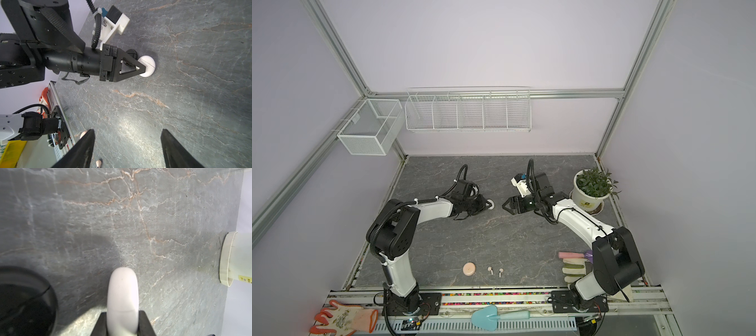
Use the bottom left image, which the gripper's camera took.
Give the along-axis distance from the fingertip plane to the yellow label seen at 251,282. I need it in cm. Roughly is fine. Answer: 20
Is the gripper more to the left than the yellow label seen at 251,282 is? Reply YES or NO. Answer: YES
